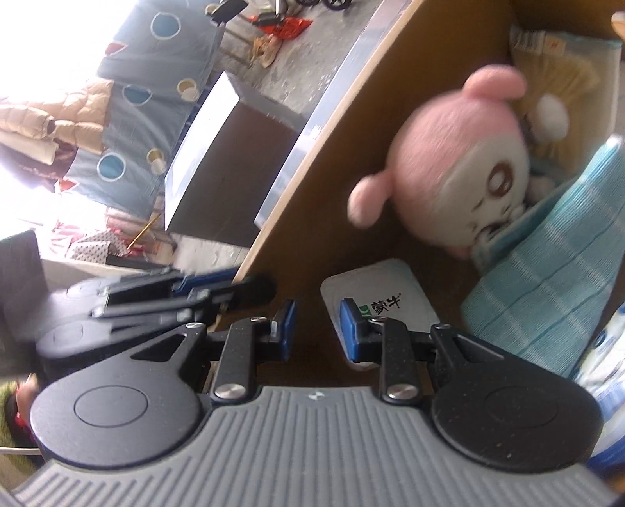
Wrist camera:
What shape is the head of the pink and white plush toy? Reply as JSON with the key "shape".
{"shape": "round"}
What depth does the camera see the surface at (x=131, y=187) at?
5.9 ft
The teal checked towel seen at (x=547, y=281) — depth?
0.4 ft
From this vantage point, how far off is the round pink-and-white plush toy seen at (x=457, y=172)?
0.4 ft
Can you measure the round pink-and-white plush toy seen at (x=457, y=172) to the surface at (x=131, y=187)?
7.3 ft
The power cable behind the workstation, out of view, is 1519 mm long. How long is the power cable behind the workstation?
The power cable is 1519 mm long.
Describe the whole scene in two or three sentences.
A dark gripper with blue-tipped jaws reaches over an open brown box holding a pink and white plush toy, a checked blue cloth, a small pale packet with dark lettering and some plastic-wrapped items. Outside the box, another dark mechanical arm is visible at the left. Behind it are a grey floor, a box-shaped object and blue patterned fabric beside a bright area.
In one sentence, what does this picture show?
It shows a gripper's view into a brown box containing a plush toy, a checked cloth and several packaged items.
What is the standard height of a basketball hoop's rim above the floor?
A standard basketball rim is 10 feet, or about 3.05 metres, above the floor.
